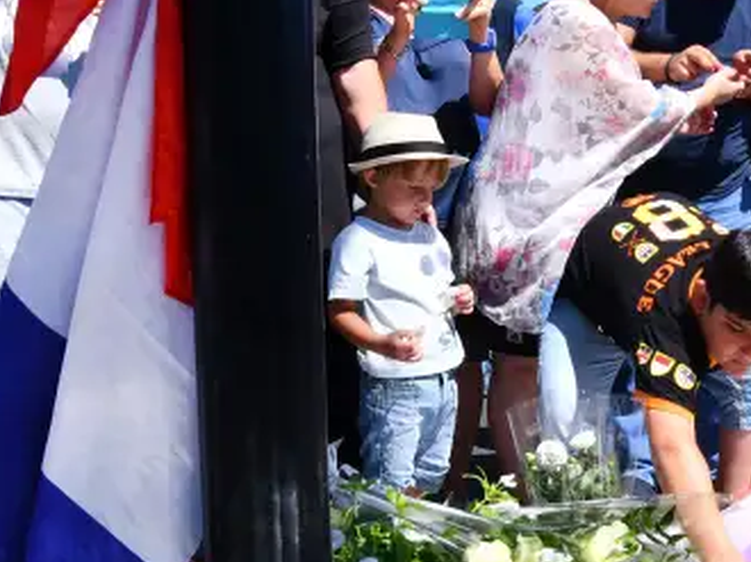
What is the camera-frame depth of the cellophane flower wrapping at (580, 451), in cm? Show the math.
Edge pixels: (516, 485), (636, 485)
True size parallel to the image plane ≈ 22.5 cm
Size in pixels = 636 - 516 = 120 px
Focal length ≈ 1620 px
Depth = focal length · true size / size in pixels = 1620 · 22.5 / 120 = 303.8 cm
